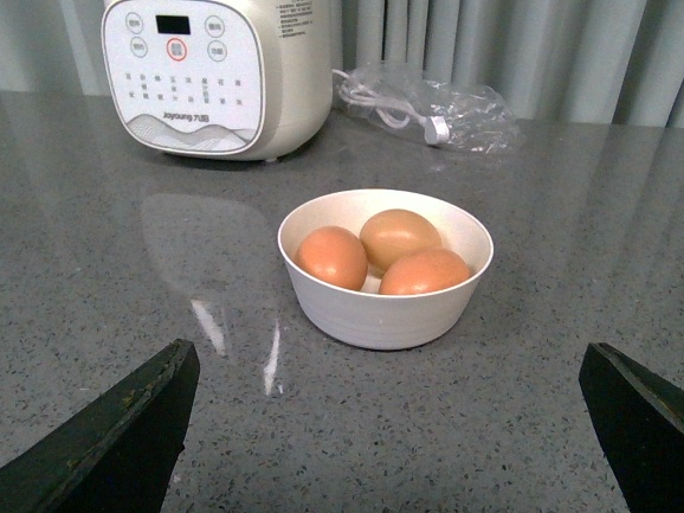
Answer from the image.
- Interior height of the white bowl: 4.5 cm
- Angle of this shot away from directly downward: 58 deg
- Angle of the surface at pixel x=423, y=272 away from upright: 76 deg
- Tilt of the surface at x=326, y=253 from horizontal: 17 deg
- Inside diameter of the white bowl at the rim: 11.0 cm
